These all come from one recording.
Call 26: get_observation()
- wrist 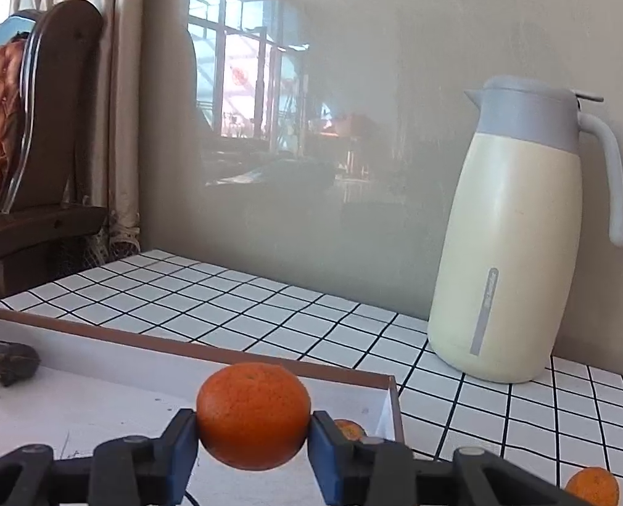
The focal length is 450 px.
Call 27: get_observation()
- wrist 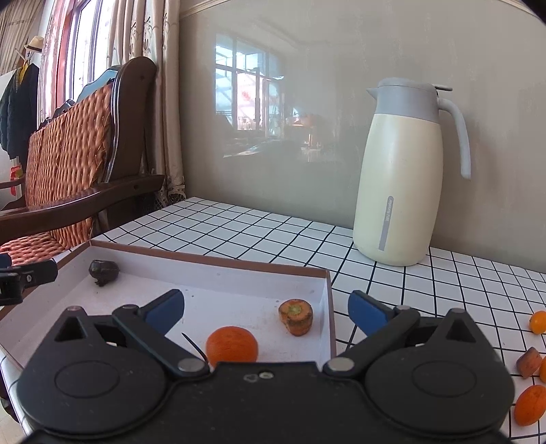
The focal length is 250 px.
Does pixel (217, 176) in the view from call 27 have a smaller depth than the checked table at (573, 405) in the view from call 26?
No
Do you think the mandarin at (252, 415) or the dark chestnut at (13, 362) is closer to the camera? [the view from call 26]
mandarin
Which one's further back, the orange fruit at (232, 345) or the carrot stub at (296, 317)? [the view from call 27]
carrot stub
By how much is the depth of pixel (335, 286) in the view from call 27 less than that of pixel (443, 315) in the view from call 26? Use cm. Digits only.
10.7
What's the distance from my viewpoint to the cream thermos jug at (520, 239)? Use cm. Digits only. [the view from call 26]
36.3
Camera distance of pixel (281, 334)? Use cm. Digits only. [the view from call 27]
23.4
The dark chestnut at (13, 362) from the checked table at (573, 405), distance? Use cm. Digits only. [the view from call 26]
47.6
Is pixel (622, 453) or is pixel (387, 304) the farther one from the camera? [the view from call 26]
pixel (387, 304)
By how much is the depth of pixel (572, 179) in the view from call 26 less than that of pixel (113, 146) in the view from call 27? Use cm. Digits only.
17.9
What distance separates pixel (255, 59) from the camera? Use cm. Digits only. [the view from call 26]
59.3
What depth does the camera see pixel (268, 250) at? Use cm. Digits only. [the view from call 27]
39.7
